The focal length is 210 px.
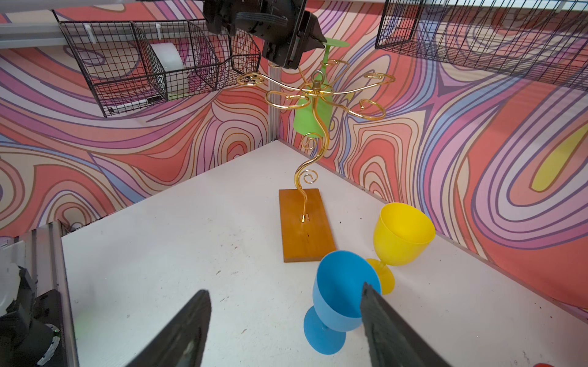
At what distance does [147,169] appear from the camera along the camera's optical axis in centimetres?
62.6

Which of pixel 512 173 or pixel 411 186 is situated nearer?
pixel 512 173

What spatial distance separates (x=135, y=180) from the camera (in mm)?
615

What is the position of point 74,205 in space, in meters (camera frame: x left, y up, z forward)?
(0.542, -0.055, 0.537)

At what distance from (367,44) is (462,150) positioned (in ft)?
1.100

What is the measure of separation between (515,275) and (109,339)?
0.846m

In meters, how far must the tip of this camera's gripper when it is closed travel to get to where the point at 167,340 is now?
0.046

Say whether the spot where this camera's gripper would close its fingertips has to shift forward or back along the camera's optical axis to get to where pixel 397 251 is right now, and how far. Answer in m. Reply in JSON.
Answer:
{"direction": "forward", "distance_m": 0.239}

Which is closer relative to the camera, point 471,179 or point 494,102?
point 494,102

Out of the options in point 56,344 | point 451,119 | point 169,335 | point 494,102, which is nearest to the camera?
point 169,335

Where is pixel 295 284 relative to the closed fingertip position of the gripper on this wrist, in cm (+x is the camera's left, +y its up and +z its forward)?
(-3.0, -14.8, 33.2)

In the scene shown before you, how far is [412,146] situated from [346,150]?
0.198 meters

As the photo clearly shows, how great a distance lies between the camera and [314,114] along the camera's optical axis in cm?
37.1

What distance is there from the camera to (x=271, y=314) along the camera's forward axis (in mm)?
385

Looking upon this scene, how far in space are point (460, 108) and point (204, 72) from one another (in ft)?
2.084

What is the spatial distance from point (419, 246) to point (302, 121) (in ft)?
0.914

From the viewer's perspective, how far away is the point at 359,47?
21.70 inches

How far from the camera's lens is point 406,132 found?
0.542 m

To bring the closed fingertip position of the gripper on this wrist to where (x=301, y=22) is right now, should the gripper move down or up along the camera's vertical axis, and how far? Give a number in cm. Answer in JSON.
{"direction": "up", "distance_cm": 26.4}

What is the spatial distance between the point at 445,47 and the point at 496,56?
88 mm

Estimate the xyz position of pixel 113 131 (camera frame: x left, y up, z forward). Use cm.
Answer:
(43.4, 12.4, 53.0)

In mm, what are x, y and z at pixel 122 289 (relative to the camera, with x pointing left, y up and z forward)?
(316, -199, 407)

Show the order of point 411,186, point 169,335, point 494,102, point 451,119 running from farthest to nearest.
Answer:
1. point 411,186
2. point 451,119
3. point 494,102
4. point 169,335

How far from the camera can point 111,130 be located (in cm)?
52.7

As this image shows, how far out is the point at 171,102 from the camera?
1.952 ft

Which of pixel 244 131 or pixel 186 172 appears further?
pixel 244 131

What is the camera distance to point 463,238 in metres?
0.528
